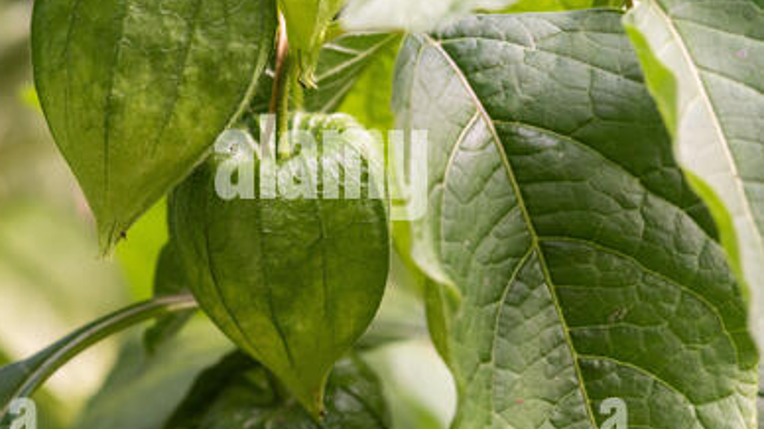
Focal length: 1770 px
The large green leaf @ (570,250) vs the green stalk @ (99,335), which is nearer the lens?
the large green leaf
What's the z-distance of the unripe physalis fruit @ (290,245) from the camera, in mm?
260 millimeters
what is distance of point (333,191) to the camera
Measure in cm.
26.3 centimeters
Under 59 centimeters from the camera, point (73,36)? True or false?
true
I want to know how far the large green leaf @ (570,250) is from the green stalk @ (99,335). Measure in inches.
4.0 inches
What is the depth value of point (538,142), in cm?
26.9 centimeters
